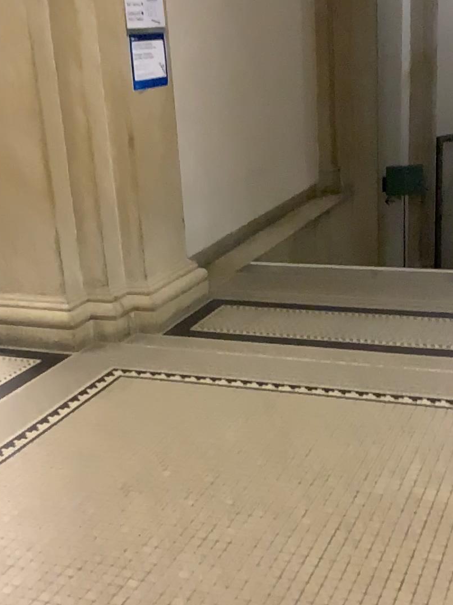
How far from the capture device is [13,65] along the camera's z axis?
14.8 ft

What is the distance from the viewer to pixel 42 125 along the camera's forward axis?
15.2 feet

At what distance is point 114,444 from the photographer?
3650 mm

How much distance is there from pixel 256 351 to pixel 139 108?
4.86ft

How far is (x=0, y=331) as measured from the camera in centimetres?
500

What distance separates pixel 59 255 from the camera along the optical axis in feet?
16.1

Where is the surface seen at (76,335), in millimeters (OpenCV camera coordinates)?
(-827, 182, 4957)

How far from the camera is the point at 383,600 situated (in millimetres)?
2517

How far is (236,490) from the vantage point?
3.20m

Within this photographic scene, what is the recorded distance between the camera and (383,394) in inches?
155

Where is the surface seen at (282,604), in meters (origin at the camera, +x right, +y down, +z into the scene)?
(0.16, 0.87, 2.54)

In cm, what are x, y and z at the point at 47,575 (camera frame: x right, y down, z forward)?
(-56, 85, 277)

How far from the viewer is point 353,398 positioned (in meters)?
3.93
